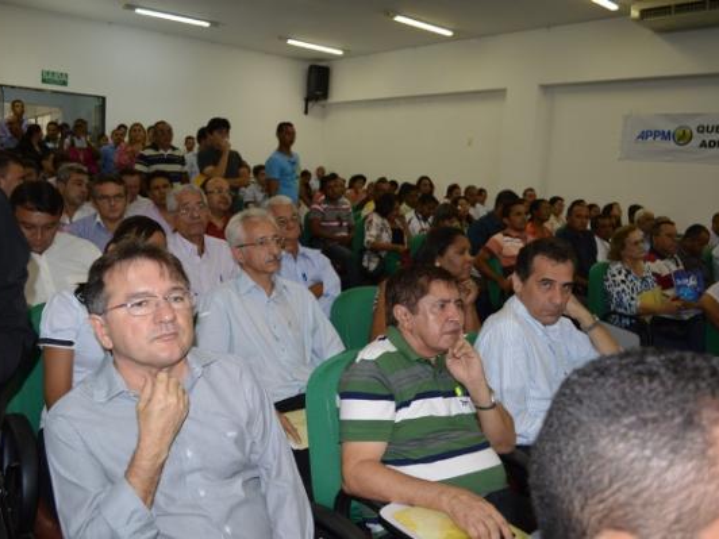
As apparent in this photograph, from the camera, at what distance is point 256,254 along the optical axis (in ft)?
9.29

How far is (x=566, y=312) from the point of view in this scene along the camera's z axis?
281 centimetres

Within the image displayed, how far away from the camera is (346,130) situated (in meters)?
13.9

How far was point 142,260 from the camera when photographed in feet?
5.00

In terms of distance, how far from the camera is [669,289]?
498 centimetres

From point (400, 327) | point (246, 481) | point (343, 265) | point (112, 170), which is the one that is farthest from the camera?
point (112, 170)

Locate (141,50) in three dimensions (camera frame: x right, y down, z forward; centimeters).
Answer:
(-408, -409, 1159)

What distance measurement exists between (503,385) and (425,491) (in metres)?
0.77

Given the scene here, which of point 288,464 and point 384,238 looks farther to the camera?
point 384,238

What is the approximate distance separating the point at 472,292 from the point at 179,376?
6.70 feet

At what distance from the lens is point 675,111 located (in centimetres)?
875

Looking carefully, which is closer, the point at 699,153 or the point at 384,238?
the point at 384,238

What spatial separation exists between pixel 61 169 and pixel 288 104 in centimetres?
939

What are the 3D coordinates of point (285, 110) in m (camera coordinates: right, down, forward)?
(-1.63, -3.52, 13.76)

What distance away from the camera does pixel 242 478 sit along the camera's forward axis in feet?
5.22

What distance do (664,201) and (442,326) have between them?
8146mm

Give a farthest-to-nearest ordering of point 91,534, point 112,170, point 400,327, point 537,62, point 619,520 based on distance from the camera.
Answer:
1. point 537,62
2. point 112,170
3. point 400,327
4. point 91,534
5. point 619,520

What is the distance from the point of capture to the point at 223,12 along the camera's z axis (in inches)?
391

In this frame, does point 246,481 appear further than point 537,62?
No

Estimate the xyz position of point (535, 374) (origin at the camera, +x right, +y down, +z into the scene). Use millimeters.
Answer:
(679, 406, 2425)

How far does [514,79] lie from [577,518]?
10583 mm

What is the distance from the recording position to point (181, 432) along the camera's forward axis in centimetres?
151

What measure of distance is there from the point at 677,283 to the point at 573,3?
16.1ft
